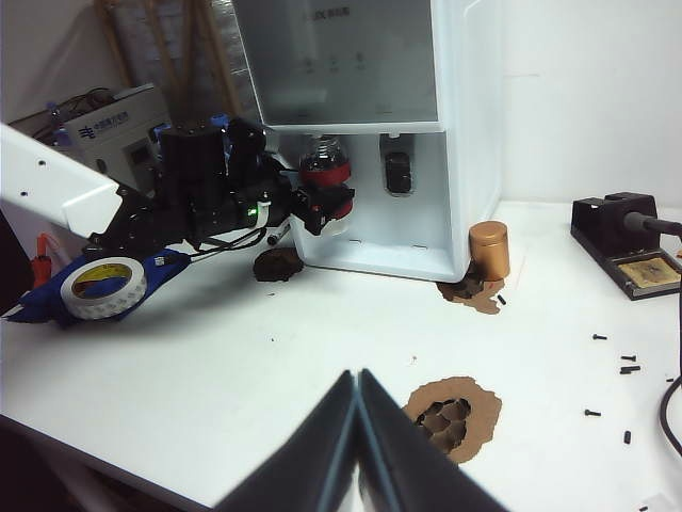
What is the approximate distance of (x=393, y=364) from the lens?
0.53 m

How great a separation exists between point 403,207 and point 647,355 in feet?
1.04

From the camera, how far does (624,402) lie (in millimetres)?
444

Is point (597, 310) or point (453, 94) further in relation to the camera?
point (597, 310)

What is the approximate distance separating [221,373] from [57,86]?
82.25 inches

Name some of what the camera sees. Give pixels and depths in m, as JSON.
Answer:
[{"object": "tape roll", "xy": [102, 286], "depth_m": 0.718}]

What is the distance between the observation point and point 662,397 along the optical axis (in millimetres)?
442

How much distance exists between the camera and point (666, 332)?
19.87 inches

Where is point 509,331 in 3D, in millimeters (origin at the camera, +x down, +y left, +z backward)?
(85, -183, -545)

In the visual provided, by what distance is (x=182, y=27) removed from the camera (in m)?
2.07

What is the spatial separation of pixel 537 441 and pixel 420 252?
0.30 m

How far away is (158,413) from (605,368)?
0.47m

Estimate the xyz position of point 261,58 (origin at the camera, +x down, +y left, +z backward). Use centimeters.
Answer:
(-22.3, 9.7, -55.1)

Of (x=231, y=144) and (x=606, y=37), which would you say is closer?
(x=231, y=144)

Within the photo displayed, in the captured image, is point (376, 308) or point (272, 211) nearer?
point (272, 211)

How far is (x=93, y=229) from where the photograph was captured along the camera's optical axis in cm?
49.1

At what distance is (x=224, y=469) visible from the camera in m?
0.46

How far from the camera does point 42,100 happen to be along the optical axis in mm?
2053
